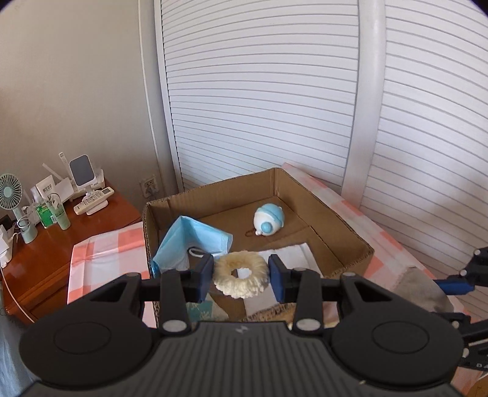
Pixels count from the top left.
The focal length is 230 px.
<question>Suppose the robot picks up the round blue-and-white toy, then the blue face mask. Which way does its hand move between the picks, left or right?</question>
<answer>left</answer>
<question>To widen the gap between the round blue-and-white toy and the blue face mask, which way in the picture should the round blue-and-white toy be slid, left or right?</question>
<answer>right</answer>
